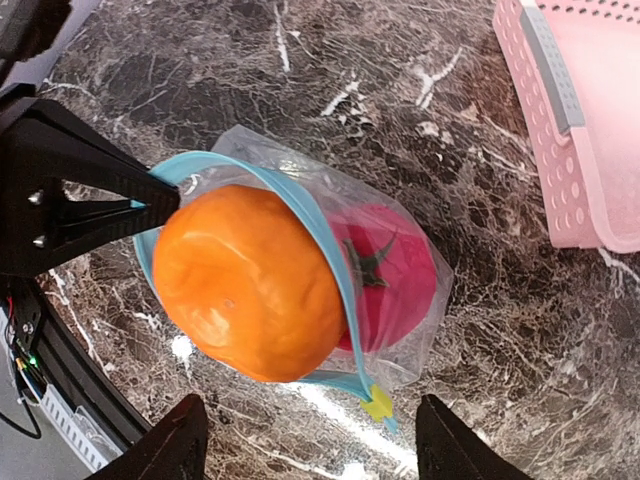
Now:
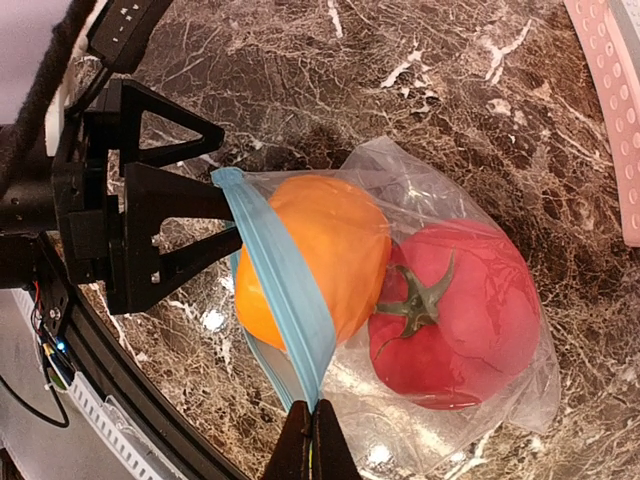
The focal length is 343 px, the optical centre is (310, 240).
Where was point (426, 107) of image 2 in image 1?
[361, 132]
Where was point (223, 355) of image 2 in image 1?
[183, 361]
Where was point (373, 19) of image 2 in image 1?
[317, 54]
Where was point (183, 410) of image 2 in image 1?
[148, 416]
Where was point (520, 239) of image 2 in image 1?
[448, 247]
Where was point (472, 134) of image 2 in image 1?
[402, 154]
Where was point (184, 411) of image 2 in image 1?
[149, 417]
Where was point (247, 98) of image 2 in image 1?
[204, 127]
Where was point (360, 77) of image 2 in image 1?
[303, 107]
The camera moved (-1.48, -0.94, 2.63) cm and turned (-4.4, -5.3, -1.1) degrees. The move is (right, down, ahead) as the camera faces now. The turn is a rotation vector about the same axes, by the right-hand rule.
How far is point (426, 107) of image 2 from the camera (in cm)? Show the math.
Match in image 1: (361, 132)
Lens distortion: too large to triangulate
Depth: about 20.1 cm
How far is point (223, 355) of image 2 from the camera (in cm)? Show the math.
Match in image 1: (183, 361)
Lens distortion: too large to triangulate
Depth: about 23.8 cm
